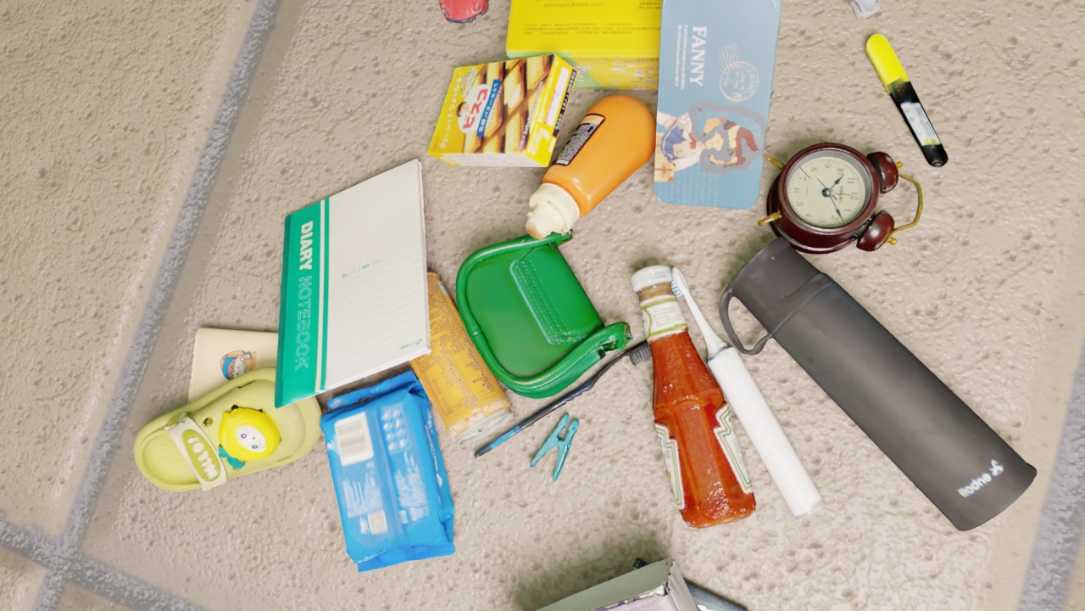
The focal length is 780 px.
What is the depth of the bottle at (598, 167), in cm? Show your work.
Edges: (638, 100), (540, 239)
Actual size: about 14.1 cm
Size in pixels = sqrt((638 - 540)^2 + (239 - 100)^2) = 170 px
Distance from the camera = focal length * actual size / size in pixels = 780 * 14.1 / 170 = 64.7 cm
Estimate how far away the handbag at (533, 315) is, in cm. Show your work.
Edges: (481, 248), (569, 386)
Actual size: about 13.7 cm
Size in pixels = sqrt((569 - 481)^2 + (386 - 248)^2) = 164 px
Distance from the camera = focal length * actual size / size in pixels = 780 * 13.7 / 164 = 65.2 cm
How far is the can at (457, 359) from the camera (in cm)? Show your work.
Edges: (428, 272), (508, 418)
Actual size: about 14.3 cm
Size in pixels = sqrt((508 - 428)^2 + (418 - 272)^2) = 166 px
Distance from the camera = focal length * actual size / size in pixels = 780 * 14.3 / 166 = 67.2 cm
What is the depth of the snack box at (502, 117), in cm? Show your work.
Edges: (428, 153), (575, 71)
Actual size: about 14.6 cm
Size in pixels = sqrt((575 - 428)^2 + (153 - 71)^2) = 168 px
Distance from the camera = focal length * actual size / size in pixels = 780 * 14.6 / 168 = 67.8 cm
